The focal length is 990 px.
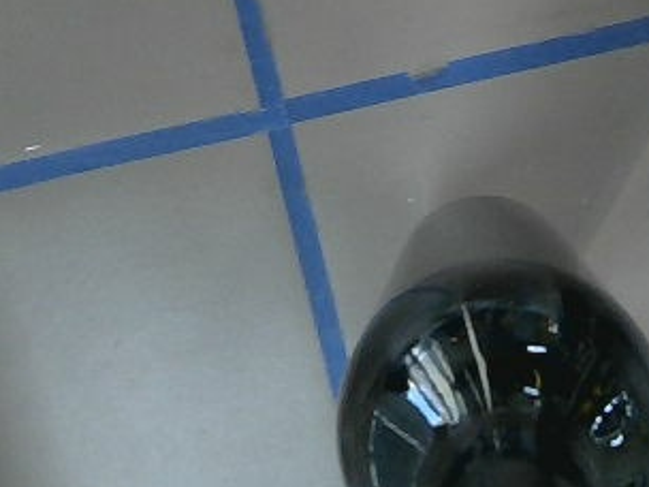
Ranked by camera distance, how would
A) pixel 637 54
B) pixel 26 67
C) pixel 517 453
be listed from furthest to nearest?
pixel 26 67
pixel 637 54
pixel 517 453

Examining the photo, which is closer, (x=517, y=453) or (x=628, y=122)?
(x=517, y=453)

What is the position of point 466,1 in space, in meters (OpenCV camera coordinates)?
(0.054, -0.094, 0.374)

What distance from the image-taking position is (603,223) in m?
0.384

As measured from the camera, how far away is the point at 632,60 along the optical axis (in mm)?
371

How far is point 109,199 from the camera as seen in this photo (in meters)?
0.404

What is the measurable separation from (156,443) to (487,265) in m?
0.241

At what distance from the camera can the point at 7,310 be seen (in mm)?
418

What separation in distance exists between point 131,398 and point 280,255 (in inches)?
3.37

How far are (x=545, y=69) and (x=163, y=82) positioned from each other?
149 mm

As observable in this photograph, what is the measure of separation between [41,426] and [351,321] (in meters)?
0.134

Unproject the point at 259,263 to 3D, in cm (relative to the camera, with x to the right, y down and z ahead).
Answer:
(-2.6, 0.8, 40.3)

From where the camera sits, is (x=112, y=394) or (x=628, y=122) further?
(x=112, y=394)

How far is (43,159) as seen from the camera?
1.326 ft

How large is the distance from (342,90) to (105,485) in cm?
19.0

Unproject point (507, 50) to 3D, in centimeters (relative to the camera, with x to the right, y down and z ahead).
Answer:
(7.1, -7.5, 37.6)

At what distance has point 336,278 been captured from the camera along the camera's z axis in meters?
0.400

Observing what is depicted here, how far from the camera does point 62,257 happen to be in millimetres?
411

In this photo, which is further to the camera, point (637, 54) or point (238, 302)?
point (238, 302)

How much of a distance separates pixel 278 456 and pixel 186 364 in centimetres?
5.3

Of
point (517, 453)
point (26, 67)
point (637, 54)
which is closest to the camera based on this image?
point (517, 453)

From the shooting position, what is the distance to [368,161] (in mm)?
390

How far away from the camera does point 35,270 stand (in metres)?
0.413
